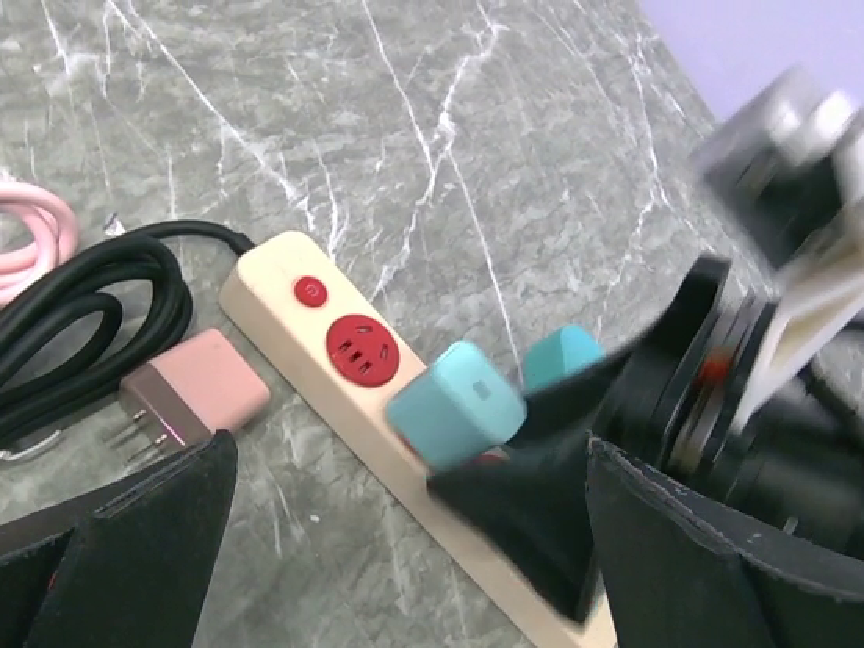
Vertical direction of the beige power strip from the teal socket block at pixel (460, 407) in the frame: up
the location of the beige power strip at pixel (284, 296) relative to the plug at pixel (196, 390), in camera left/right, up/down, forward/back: 2.7 cm to the right, 4.1 cm up and 3.0 cm forward
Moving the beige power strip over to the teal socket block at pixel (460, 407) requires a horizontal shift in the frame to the right.
